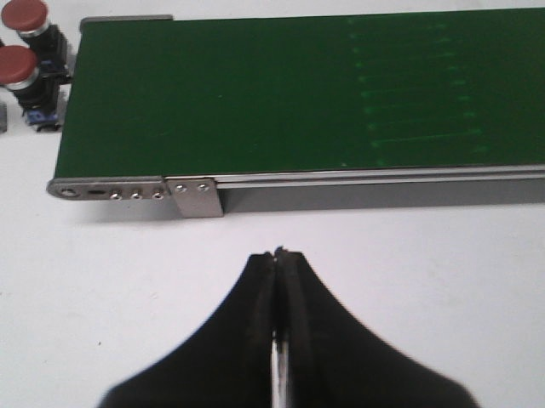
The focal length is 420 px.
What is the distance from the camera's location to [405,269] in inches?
13.31

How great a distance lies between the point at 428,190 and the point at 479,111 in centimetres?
8.1

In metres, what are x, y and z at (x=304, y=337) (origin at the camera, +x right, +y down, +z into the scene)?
(0.005, 0.025, 0.071)

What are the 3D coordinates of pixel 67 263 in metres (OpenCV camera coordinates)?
(-0.163, 0.061, 0.336)

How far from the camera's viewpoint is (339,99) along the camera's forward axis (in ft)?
1.060

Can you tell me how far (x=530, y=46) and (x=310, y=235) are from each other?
0.782 feet

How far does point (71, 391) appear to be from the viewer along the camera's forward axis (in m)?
0.295

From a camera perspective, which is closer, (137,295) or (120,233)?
(137,295)

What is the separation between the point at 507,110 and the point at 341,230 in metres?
0.155

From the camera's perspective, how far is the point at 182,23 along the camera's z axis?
35.7 cm

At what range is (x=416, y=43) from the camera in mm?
349

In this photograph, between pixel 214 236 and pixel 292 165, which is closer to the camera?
pixel 292 165

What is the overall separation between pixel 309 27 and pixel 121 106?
16.7cm

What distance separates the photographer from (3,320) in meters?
0.315

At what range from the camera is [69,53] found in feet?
1.348

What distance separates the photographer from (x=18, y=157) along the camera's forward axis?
0.377 metres

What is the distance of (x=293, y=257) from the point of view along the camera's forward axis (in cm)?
10.9

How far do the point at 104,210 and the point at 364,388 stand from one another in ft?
1.114

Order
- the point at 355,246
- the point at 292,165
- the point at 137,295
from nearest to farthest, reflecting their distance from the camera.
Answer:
the point at 292,165, the point at 137,295, the point at 355,246

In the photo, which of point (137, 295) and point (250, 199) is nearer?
point (137, 295)

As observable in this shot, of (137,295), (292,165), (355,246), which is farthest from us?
(355,246)

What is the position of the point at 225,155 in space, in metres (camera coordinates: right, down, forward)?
(-0.034, -0.022, 0.300)

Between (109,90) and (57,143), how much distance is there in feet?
0.320
